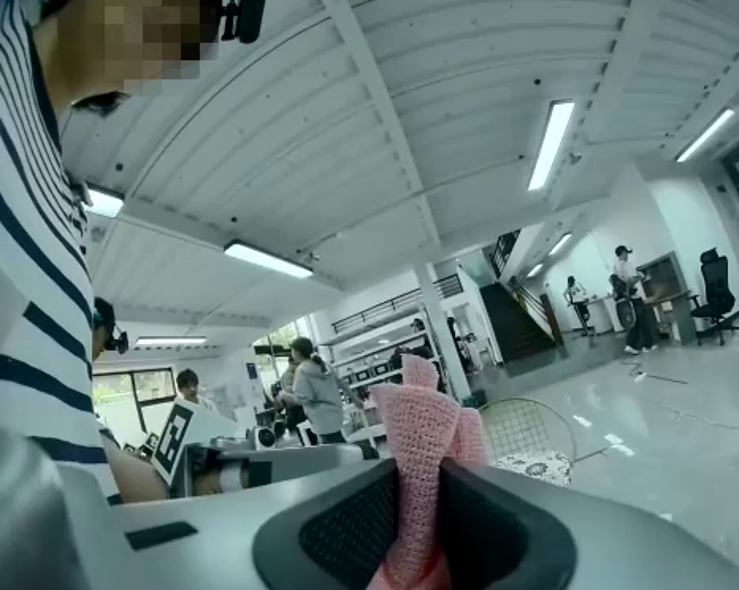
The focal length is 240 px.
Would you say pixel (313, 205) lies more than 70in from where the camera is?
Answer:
Yes
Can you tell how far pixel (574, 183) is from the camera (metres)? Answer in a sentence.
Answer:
In this image, the depth of pixel (574, 183) is roughly 2.648m.
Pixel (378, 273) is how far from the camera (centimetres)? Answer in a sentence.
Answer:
Pixel (378, 273) lies at roughly 408.1cm from the camera.
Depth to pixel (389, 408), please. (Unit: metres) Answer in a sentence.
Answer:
Pixel (389, 408) sits 0.094m from the camera.
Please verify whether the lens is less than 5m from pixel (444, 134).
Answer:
Yes
